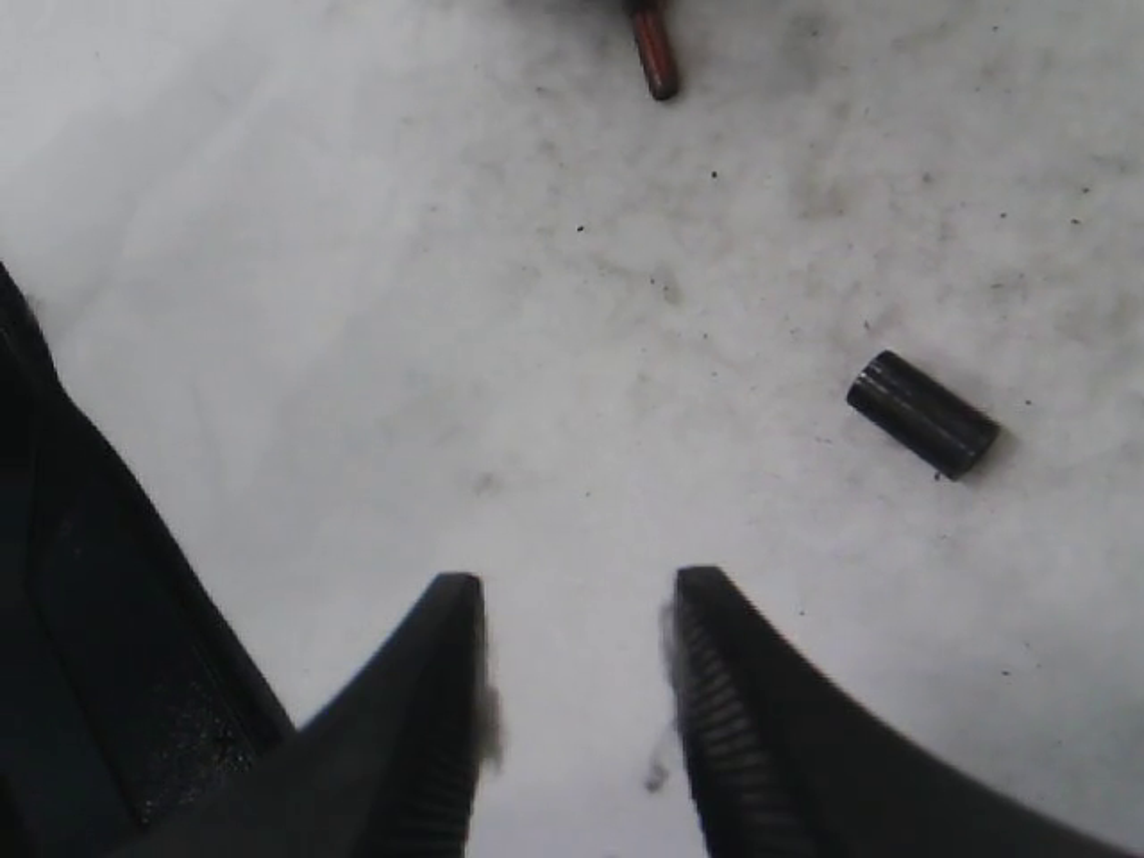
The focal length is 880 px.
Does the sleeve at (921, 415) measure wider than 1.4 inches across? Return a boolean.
False
